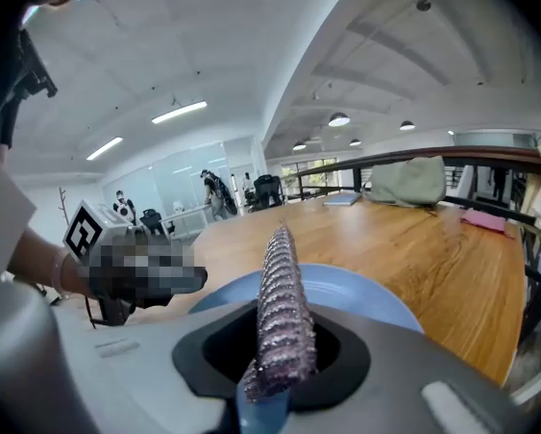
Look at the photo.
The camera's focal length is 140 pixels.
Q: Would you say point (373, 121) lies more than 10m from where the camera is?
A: no
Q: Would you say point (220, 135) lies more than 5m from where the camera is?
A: no
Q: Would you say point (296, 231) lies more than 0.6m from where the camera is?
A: no
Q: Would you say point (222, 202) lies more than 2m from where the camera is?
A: yes
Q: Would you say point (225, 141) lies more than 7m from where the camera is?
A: no
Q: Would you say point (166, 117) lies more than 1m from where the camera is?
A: yes
